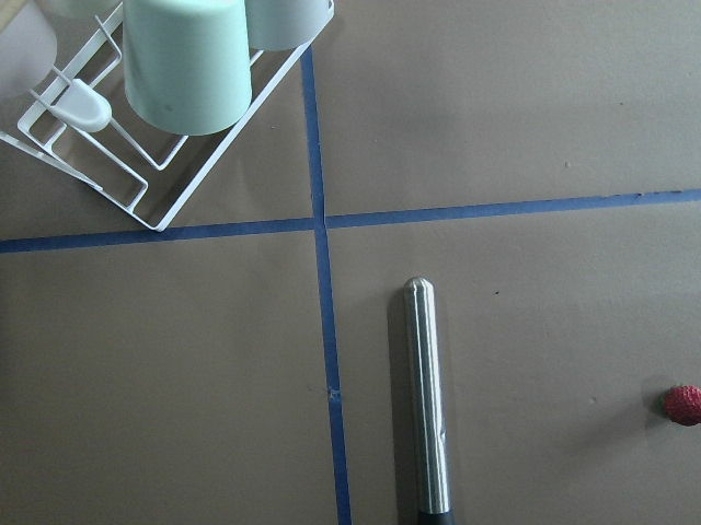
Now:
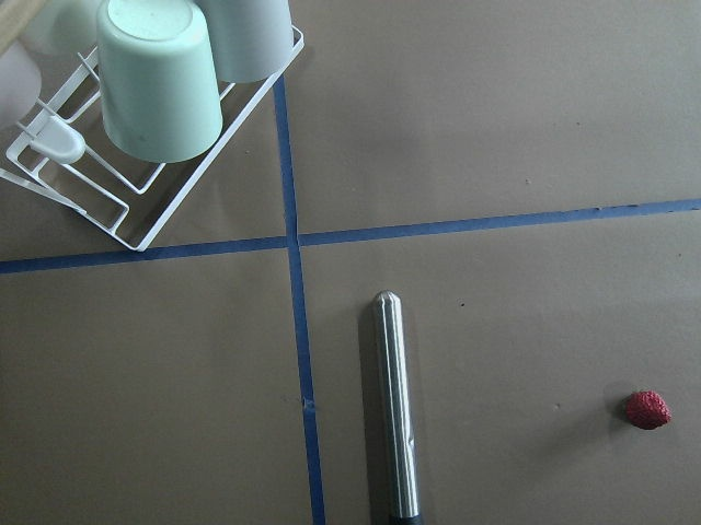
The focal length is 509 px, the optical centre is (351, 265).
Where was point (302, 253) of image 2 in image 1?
[330, 235]
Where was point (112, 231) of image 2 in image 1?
[129, 209]
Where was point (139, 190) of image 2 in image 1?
[159, 166]
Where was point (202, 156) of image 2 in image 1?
[227, 130]
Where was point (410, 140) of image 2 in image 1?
[444, 118]
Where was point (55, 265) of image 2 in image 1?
[69, 244]
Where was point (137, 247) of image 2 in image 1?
[156, 227]
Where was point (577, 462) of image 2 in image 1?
[613, 458]
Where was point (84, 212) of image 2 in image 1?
[101, 189]
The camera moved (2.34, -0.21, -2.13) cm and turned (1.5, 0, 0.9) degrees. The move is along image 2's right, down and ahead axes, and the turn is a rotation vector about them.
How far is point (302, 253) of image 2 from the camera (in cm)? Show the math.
Match in image 1: (330, 235)
Lens distortion: small
With the camera's turn undone = (330, 235) rotated by (-1.5, 0, -0.9) degrees = (330, 249)
Parallax in x = 330 - 302 = 28 px
Pixels from centre = 330 - 351 = -21 px
Depth = (focal length × move right - pixels from centre × move ahead) / parallax = (509 × 2.34 - (-21) × (-2.13)) / 28 = (1191.06 - 44.73) / 28 = 1146.33 / 28 = 40.9 cm
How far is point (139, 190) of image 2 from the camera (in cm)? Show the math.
Match in image 1: (159, 166)
Lens distortion: small
With the camera's turn undone = (159, 166) rotated by (-1.5, 0, -0.9) degrees = (158, 183)
Parallax in x = 158 - 139 = 19 px
Pixels from centre = 158 - 351 = -193 px
Depth = (focal length × move right - pixels from centre × move ahead) / parallax = (509 × 2.34 - (-193) × (-2.13)) / 19 = (1191.06 - 411.09) / 19 = 779.97 / 19 = 41.1 cm
